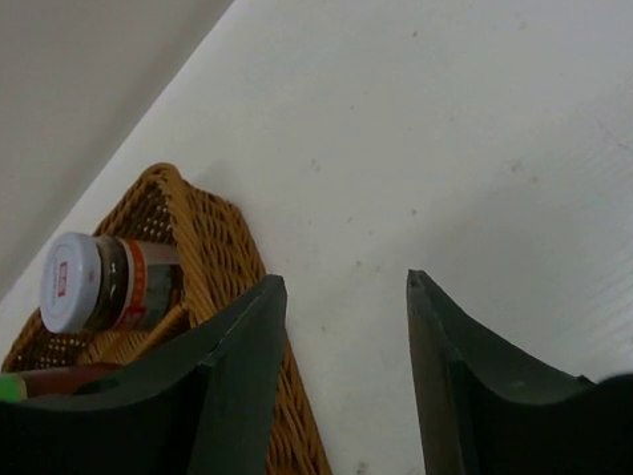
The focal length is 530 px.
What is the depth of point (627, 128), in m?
0.225
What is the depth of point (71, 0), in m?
0.470
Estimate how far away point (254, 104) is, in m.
0.422
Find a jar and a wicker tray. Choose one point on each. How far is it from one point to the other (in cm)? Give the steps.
Jar: at (104, 284), depth ≈ 30.9 cm
Wicker tray: at (217, 248), depth ≈ 33.3 cm
Offset across the image ≈ 6.4 cm
Depth offset = 33.3 - 30.9 = 2.4 cm
Distance = √(offset across the image² + depth offset²) = √(6.4² + 2.4²) = 6.8 cm
